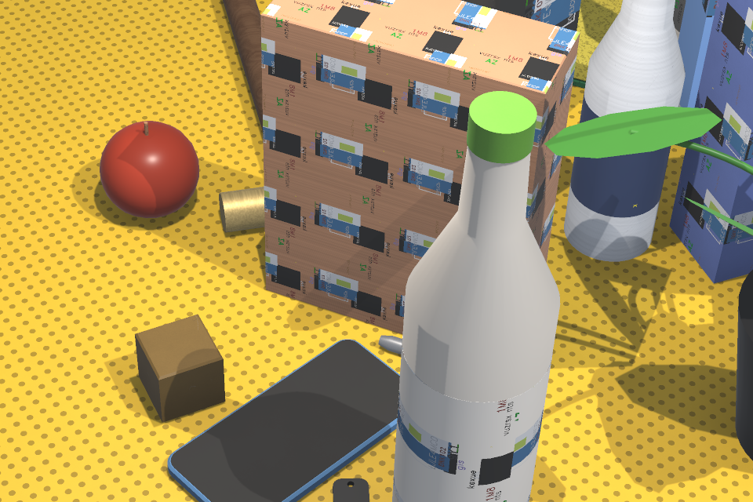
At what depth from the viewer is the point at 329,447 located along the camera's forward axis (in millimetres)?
959

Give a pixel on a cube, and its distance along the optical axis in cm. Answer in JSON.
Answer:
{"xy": [180, 368], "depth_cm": 95.7}

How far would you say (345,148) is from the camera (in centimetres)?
95.3

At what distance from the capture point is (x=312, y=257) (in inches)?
40.33

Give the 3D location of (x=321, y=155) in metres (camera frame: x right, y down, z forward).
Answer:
(-0.032, -0.056, 0.964)

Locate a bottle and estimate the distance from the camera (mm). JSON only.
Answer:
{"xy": [478, 329], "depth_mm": 772}

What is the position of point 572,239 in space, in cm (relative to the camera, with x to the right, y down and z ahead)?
(13.2, -0.8, 109.9)

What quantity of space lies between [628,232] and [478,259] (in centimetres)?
33.7

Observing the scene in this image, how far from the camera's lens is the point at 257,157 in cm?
115.8

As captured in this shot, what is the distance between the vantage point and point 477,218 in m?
0.750

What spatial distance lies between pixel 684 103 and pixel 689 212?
13.2cm

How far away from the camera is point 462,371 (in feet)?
2.583

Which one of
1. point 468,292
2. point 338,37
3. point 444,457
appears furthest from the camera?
point 338,37

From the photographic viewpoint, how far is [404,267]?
3.273 ft

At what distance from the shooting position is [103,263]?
1076mm

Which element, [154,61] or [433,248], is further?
[154,61]

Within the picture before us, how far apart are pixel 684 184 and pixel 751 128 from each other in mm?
102

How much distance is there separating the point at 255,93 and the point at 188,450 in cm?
32.2
